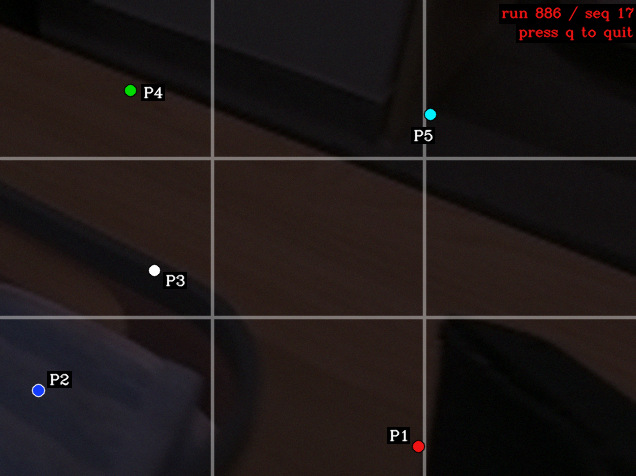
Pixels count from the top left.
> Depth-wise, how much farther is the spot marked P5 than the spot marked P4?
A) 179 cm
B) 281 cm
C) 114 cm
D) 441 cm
C
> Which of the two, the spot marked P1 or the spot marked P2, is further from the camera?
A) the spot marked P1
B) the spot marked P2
A
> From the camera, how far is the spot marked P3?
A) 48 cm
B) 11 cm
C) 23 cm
C
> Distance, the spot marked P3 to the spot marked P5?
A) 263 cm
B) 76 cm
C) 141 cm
C
